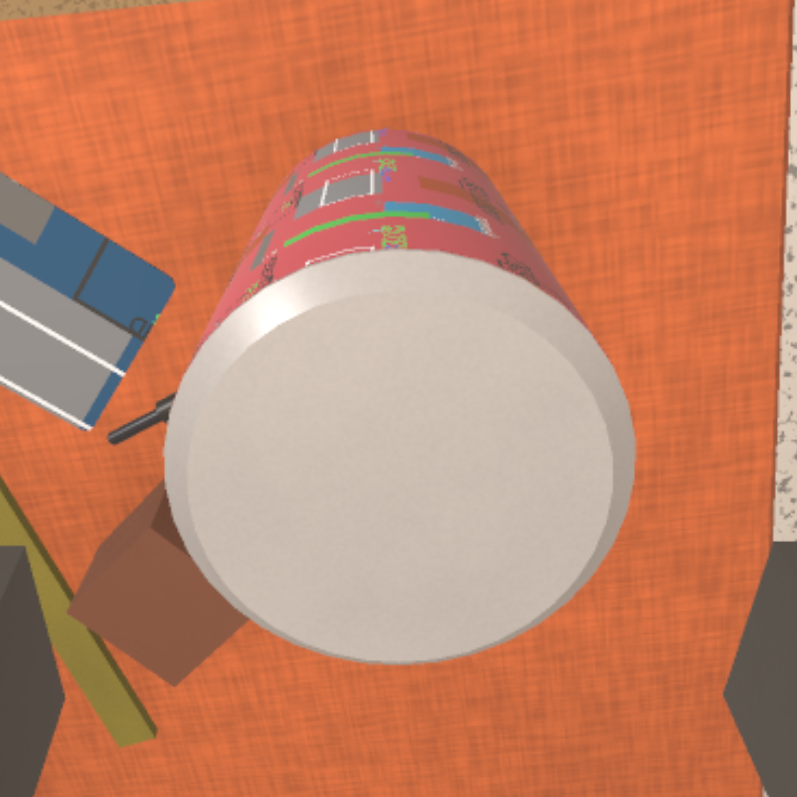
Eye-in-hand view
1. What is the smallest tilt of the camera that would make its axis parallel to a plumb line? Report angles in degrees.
24
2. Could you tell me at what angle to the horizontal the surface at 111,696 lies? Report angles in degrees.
1
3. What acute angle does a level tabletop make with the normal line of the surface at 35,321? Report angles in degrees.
90
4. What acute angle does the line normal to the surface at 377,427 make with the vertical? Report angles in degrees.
0
